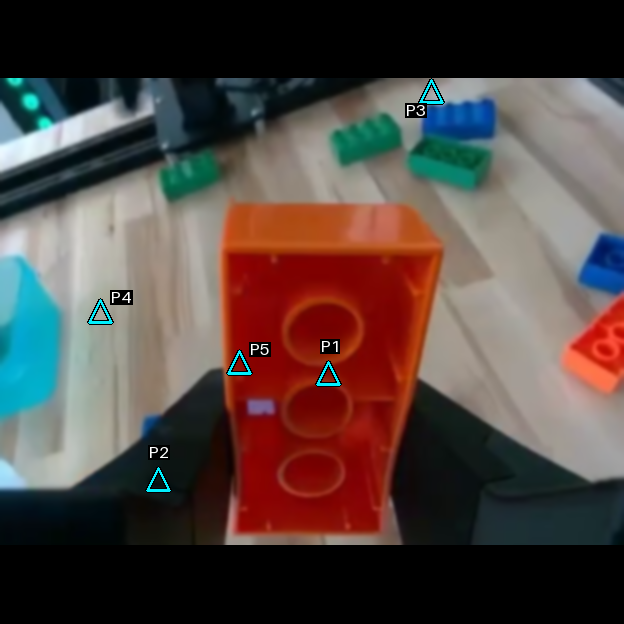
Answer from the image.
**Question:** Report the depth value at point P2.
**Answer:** About 5.9cm

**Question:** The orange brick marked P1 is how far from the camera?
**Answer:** About 8.6cm

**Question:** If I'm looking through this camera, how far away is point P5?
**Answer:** About 8.5cm

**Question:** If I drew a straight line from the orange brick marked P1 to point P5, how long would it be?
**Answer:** About 1.5cm

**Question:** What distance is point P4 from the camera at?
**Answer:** About 43.7cm

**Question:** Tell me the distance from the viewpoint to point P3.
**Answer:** About 53.0cm

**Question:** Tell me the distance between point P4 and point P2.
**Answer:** About 41.7cm

